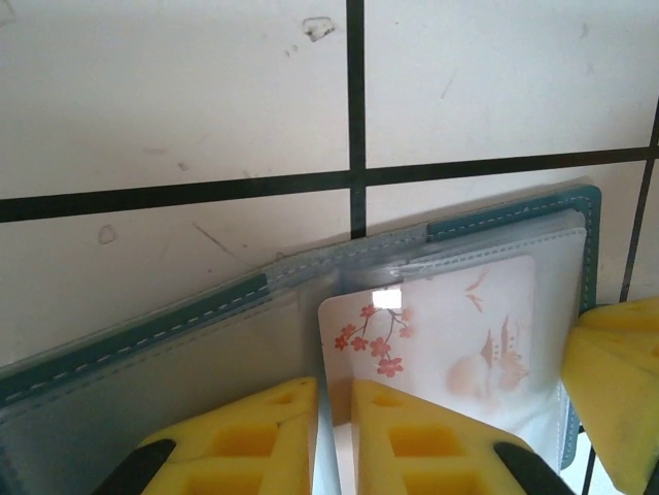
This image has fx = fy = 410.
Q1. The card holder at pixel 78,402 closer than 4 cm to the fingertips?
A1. No

